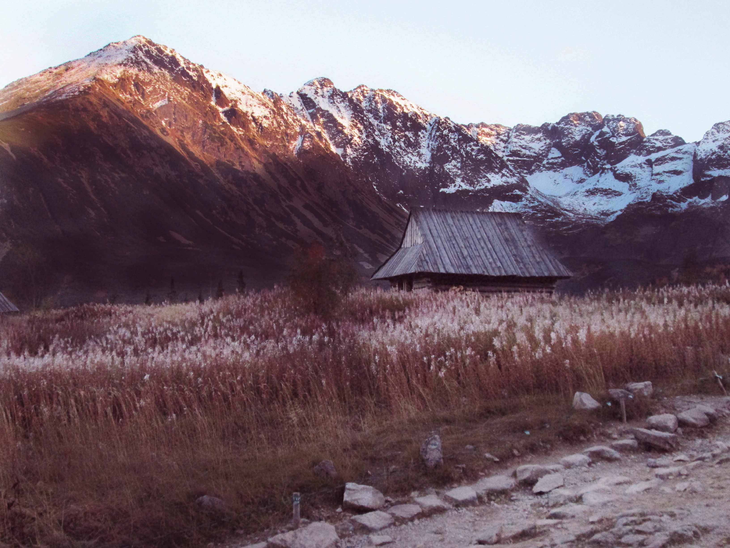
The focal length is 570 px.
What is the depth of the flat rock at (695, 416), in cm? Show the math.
Edges: (677, 418), (708, 418)
True span ≈ 35.4 cm
Span in pixels = 708 − 677 = 31 px
Distance from the camera = focal length × true span / span in pixels = 570 × 35.4 / 31 = 650.9 cm
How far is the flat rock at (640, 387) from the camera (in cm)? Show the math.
Edges: (626, 388), (652, 386)
True span ≈ 33.1 cm
Span in pixels = √((652 − 626)² + (388 − 386)²) = 26 px
Distance from the camera = focal length × true span / span in pixels = 570 × 33.1 / 26 = 725.7 cm
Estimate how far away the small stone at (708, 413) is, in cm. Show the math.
Edges: (696, 404), (716, 421)
True span ≈ 29.9 cm
Span in pixels = √((716 − 696)² + (421 − 404)²) = 26 px
Distance from the camera = focal length × true span / span in pixels = 570 × 29.9 / 26 = 655.5 cm
